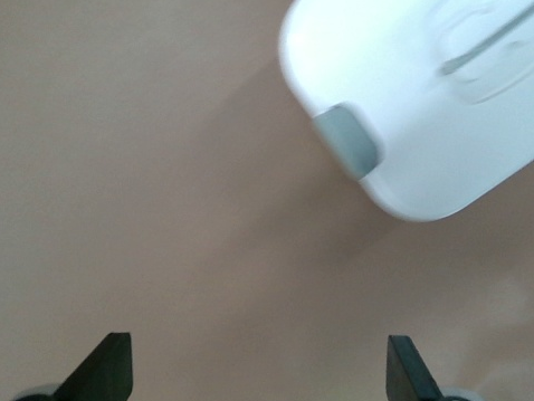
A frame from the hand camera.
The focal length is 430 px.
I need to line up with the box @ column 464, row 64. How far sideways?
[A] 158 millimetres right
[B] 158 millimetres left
[A]
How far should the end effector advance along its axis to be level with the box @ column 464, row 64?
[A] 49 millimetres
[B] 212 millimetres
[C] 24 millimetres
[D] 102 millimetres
[B]
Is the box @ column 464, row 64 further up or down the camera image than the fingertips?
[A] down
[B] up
[B]
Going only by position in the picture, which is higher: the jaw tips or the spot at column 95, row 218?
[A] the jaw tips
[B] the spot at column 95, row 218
[B]
